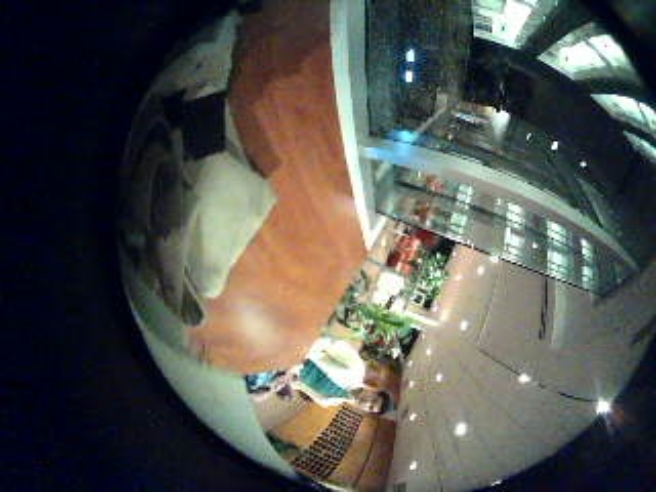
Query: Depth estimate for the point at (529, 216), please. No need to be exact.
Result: 29 inches
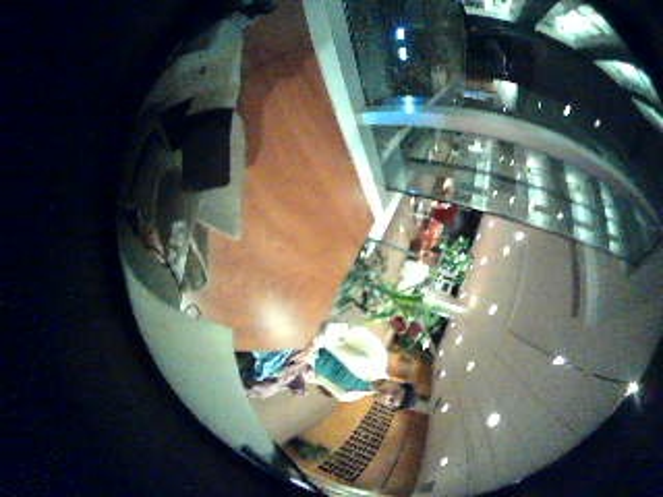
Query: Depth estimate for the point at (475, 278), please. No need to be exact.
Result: 191 inches
